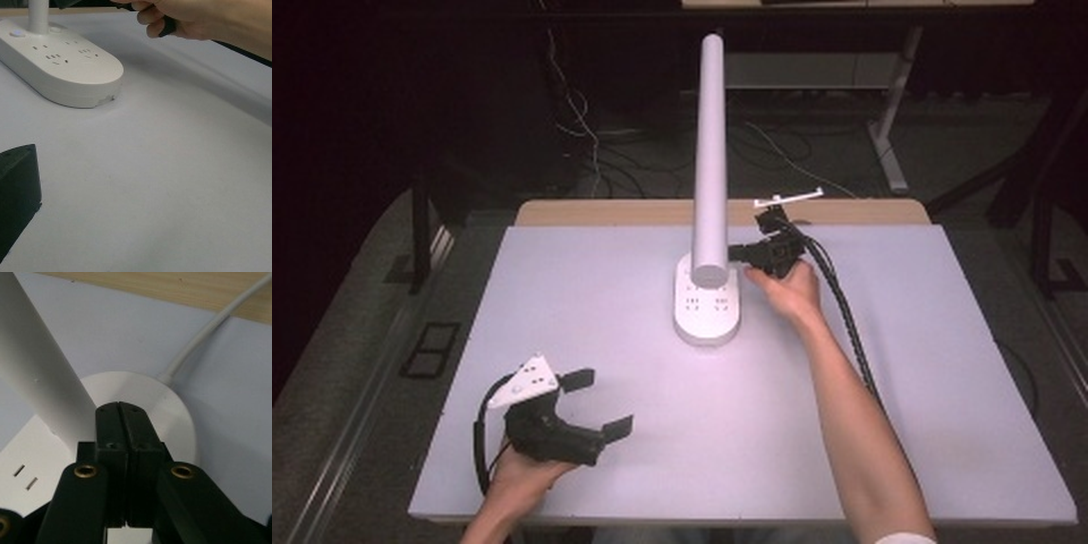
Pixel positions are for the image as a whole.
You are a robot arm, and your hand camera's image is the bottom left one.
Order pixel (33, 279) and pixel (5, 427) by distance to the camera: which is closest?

Pixel (5, 427)

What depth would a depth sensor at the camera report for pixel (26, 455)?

0.155 m

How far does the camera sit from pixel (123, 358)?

0.220 m

